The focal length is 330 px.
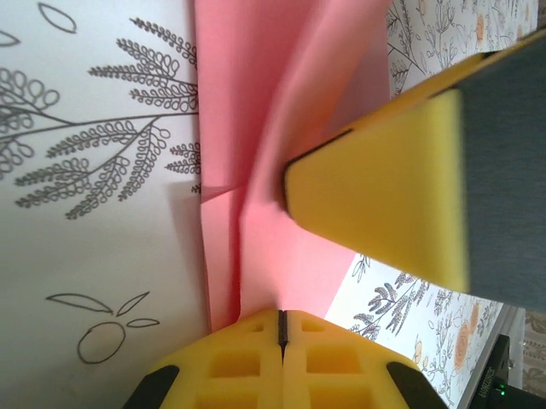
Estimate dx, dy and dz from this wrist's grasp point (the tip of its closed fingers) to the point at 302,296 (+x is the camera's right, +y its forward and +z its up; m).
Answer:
(0.006, 0.010, 0.006)

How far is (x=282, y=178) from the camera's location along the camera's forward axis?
88 mm

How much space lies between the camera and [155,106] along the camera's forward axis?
0.07m

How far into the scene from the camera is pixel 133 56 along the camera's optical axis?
0.06 m

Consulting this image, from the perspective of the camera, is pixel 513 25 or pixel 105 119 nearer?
pixel 105 119

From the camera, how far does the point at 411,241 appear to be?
0.203ft

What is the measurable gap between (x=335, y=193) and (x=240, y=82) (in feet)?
0.12

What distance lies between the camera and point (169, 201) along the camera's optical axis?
0.236 ft

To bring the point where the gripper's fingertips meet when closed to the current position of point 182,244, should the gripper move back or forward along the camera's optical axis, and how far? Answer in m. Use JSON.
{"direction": "back", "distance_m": 0.019}

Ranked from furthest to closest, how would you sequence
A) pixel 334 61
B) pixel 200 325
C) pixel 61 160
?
1. pixel 334 61
2. pixel 200 325
3. pixel 61 160

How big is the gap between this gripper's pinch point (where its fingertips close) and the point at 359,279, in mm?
54

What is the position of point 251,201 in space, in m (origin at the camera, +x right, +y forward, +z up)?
(-0.006, 0.082, 0.001)

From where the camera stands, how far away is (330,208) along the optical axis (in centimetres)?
7.2

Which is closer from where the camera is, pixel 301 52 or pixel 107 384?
pixel 107 384

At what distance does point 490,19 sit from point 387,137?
288 mm

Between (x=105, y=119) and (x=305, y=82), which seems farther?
(x=305, y=82)

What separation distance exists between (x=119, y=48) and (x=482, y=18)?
0.28 meters

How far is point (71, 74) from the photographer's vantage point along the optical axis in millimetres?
57

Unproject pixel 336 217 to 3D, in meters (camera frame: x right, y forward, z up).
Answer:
(0.013, 0.071, -0.003)

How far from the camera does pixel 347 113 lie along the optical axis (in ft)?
0.38

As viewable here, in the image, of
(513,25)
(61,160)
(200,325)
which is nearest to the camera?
(61,160)

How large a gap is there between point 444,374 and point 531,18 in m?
0.44

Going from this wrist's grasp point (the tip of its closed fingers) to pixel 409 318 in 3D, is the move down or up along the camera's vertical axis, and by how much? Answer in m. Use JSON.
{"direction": "down", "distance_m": 0.027}

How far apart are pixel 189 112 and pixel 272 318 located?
0.176 ft

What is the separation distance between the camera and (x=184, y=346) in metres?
0.08

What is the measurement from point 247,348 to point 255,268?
2.1 centimetres

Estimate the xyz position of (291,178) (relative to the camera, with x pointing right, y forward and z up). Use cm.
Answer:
(0.4, 7.7, 0.6)
